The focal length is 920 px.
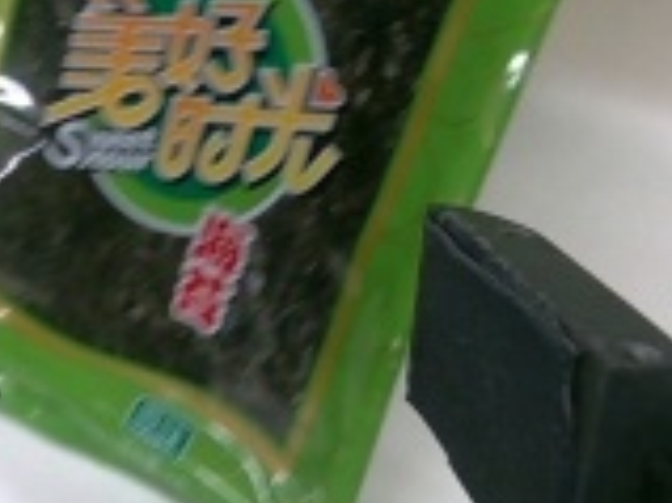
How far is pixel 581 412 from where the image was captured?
0.256 feet

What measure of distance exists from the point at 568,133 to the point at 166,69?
0.302ft

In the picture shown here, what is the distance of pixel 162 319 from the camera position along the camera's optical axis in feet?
0.542

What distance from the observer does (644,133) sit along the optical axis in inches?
8.09

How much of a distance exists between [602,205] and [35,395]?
0.122m

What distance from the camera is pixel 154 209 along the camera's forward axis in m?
0.162

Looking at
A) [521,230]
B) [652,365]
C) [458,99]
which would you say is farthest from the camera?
[458,99]

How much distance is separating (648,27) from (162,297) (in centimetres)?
10.6

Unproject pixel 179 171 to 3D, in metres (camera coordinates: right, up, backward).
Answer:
(-0.028, 0.014, -0.159)

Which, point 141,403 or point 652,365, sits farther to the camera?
point 141,403

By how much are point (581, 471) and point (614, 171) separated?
13.4cm

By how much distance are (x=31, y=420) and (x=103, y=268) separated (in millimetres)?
43

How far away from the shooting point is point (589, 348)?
7.7 cm

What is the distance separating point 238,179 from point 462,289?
2.69 inches

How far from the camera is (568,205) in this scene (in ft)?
0.660

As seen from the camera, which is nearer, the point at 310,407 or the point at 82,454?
the point at 310,407

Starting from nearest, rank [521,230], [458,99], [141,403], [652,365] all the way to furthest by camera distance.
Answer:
[652,365] < [521,230] < [458,99] < [141,403]

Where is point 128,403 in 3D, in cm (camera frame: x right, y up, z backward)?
(-3.9, -2.9, -16.8)

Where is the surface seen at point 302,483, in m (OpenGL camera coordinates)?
(-0.006, -0.039, -0.157)

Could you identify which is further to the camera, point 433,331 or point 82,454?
point 82,454

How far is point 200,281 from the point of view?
0.161m

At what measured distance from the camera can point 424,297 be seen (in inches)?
4.15

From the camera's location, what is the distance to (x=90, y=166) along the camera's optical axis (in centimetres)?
16.5
